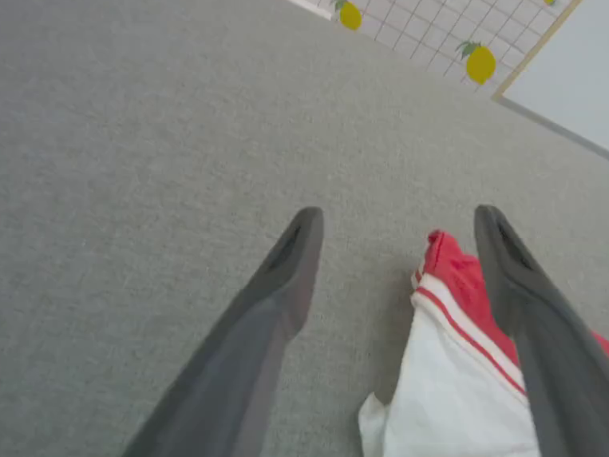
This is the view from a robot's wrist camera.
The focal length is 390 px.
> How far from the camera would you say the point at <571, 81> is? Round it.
Roughly 100 centimetres from the viewpoint.
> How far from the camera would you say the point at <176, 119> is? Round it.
Roughly 24 centimetres from the viewpoint.
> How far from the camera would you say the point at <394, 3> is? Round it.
Roughly 80 centimetres from the viewpoint.
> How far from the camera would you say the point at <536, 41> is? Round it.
Roughly 79 centimetres from the viewpoint.
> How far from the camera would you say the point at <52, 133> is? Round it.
Roughly 22 centimetres from the viewpoint.
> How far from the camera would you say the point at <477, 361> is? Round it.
Roughly 20 centimetres from the viewpoint.
